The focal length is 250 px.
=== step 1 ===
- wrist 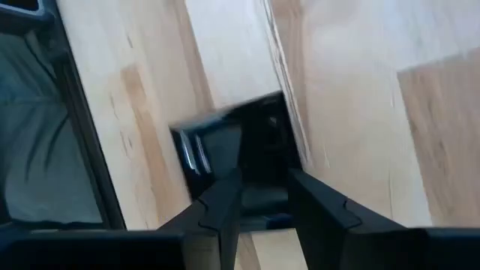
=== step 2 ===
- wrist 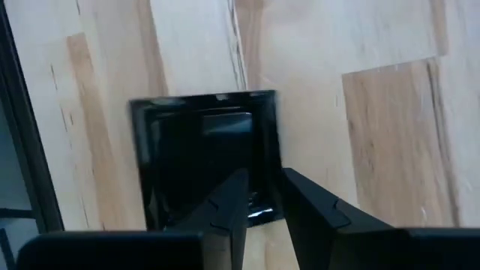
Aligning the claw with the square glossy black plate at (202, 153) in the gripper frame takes 0.03 m to the left and 0.01 m up.
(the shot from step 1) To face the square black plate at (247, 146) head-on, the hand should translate 0.01 m to the left and 0.00 m up.
